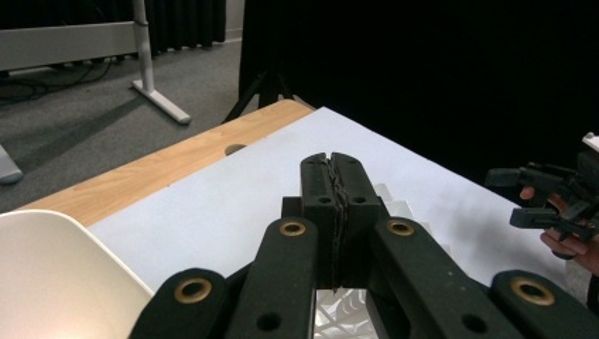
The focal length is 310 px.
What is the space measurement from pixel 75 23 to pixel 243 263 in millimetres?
1917

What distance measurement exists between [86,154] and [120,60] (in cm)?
101.8

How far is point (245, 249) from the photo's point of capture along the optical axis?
1.205 ft

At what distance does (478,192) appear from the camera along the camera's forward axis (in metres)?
0.55

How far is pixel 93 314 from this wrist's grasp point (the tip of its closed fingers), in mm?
242

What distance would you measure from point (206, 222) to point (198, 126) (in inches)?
53.17

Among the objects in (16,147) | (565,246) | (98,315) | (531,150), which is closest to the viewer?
(98,315)

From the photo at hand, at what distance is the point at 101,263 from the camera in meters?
0.19

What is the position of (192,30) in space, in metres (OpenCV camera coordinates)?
(-0.811, -1.064, 2.320)

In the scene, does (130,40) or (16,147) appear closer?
(16,147)

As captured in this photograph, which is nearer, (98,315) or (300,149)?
(98,315)

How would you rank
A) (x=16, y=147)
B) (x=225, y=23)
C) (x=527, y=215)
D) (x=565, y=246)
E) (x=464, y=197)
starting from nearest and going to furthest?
(x=527, y=215), (x=565, y=246), (x=464, y=197), (x=16, y=147), (x=225, y=23)

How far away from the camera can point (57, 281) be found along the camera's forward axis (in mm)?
217

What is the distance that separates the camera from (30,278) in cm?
20.5

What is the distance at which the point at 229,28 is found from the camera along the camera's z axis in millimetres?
2664

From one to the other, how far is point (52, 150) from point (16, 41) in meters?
0.45

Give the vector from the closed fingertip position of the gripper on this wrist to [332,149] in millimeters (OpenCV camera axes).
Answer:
(52, -47, 459)

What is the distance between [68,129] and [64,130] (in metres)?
0.02

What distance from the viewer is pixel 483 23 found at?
77.3cm

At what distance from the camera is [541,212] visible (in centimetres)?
33.9

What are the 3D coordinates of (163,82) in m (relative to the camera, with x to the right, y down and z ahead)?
(-0.856, -0.551, 1.919)

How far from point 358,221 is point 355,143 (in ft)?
1.76

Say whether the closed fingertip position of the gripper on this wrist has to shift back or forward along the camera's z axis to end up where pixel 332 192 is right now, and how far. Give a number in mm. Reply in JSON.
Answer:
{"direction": "back", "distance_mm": 25}

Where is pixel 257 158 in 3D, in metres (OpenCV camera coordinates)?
(-0.069, -0.019, 0.507)

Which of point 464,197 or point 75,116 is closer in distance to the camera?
point 464,197

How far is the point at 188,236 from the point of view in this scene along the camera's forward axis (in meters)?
0.37

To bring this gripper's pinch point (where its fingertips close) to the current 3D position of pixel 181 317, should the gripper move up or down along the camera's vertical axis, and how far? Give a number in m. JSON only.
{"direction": "down", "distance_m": 0.017}
